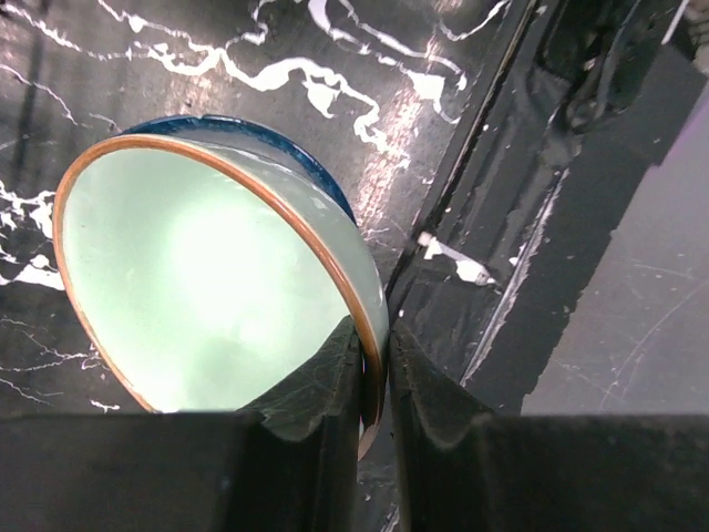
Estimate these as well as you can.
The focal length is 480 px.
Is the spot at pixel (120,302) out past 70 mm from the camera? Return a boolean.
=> True
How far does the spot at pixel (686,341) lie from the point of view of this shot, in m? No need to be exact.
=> 0.35 m.
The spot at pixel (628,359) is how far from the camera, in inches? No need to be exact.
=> 14 in.
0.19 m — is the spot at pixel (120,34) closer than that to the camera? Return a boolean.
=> False
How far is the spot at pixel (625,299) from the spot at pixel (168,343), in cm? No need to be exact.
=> 30 cm.
